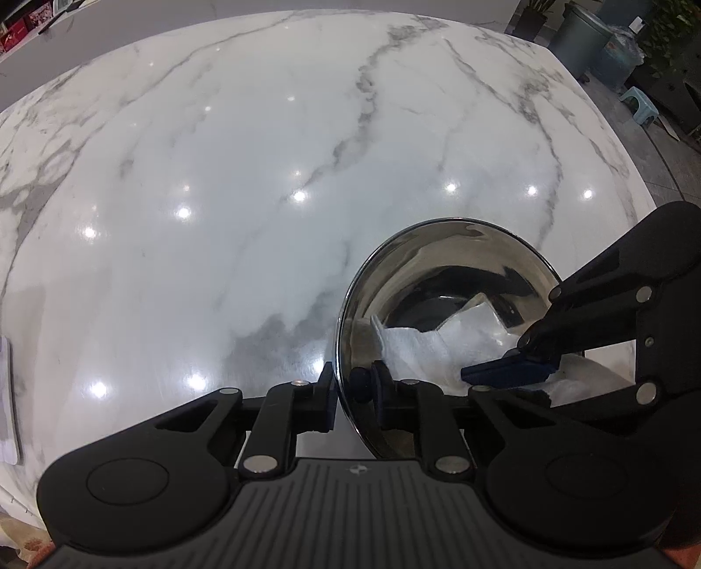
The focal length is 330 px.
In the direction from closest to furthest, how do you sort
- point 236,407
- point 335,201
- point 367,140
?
point 236,407 < point 335,201 < point 367,140

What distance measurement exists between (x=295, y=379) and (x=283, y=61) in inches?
12.01

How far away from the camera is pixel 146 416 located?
16.2 cm

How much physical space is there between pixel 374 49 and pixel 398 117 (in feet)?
0.420

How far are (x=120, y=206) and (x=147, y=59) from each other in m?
0.238

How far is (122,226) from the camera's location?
0.196m

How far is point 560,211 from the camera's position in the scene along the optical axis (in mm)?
258

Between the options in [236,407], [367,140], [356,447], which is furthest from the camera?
[367,140]

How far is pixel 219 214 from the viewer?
209 mm

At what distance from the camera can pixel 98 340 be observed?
0.170 metres

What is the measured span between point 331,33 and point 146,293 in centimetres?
35.1

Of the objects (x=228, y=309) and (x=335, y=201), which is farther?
(x=335, y=201)

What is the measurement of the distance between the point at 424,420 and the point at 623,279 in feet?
0.315

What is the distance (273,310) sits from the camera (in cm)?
19.5

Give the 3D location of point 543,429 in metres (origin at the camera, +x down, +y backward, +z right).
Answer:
(0.032, -0.063, 0.044)

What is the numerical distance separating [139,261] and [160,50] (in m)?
0.305

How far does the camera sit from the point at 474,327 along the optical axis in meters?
0.176

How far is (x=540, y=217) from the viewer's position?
0.250m

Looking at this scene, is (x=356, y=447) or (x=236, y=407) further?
(x=356, y=447)

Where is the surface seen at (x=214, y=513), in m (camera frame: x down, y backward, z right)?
(0.037, -0.041, -0.024)

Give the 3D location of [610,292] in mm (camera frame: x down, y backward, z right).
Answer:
(0, -104, 103)

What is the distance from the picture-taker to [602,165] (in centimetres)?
30.1
